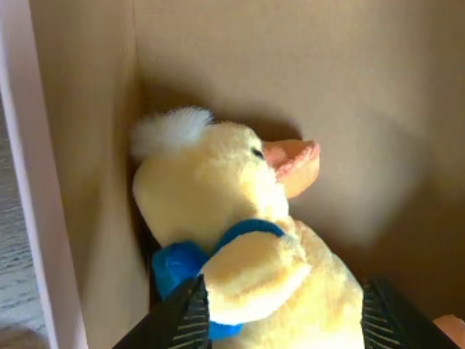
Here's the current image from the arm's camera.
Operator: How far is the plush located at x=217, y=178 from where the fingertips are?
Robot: Approximately 2.2 inches.
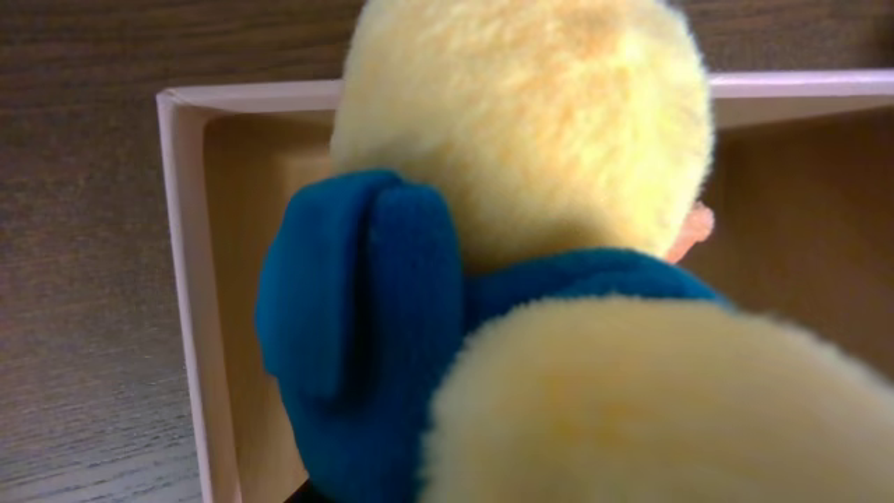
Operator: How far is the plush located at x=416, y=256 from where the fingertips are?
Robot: Approximately 1.9 inches.
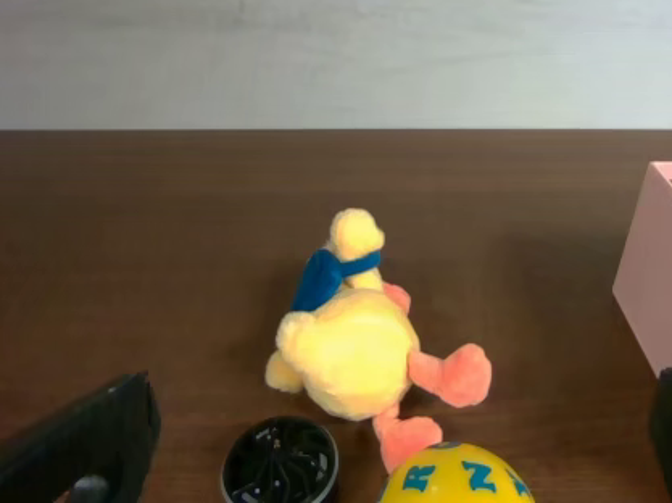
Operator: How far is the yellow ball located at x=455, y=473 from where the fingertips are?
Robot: Approximately 4.4 inches.
